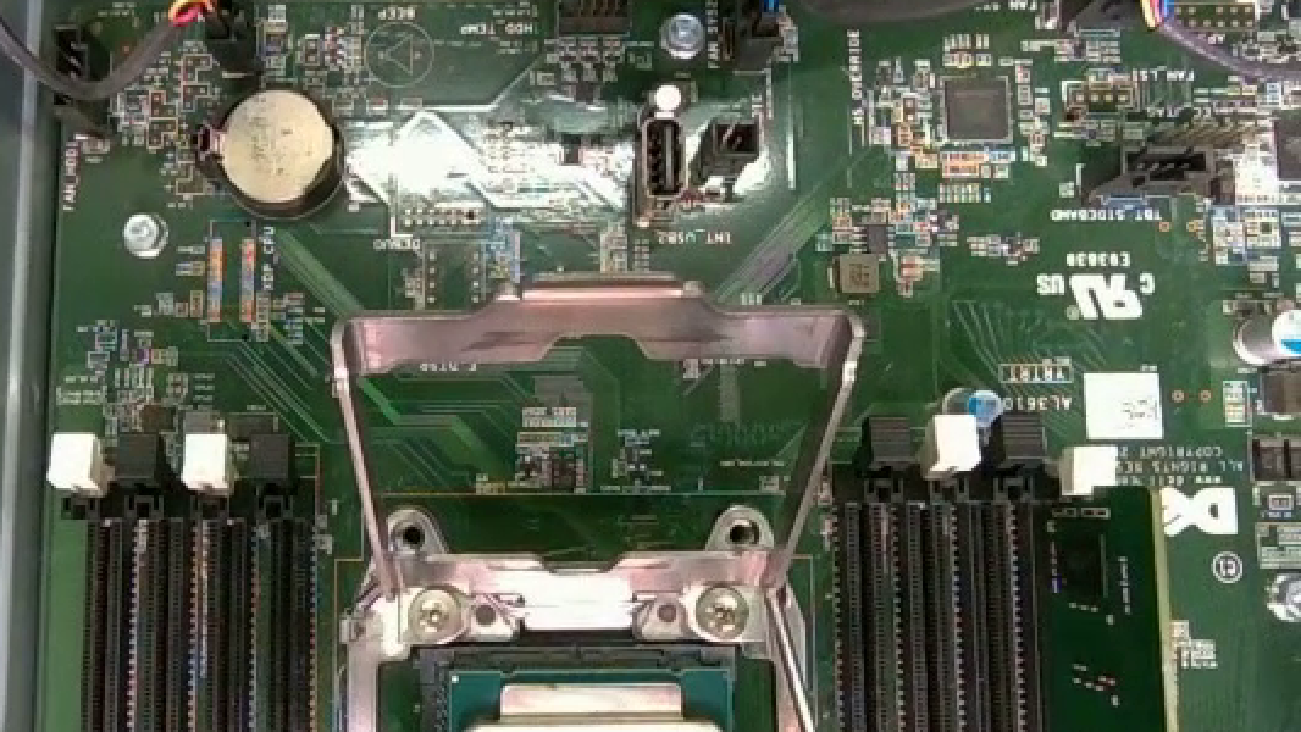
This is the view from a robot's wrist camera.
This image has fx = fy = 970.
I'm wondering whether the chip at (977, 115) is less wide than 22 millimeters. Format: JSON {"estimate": true}
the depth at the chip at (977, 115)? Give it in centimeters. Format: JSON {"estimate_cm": 17.0}
